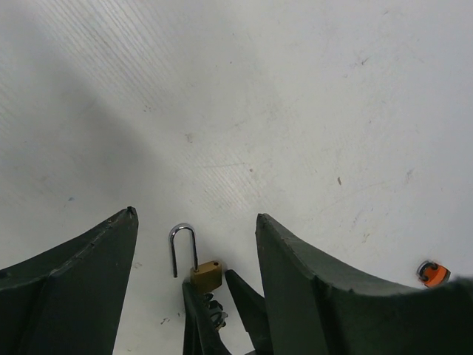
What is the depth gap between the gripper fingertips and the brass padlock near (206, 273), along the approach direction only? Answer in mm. roughly 46 mm
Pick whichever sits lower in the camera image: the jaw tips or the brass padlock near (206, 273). the brass padlock near (206, 273)
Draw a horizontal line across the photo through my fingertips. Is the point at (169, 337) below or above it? below
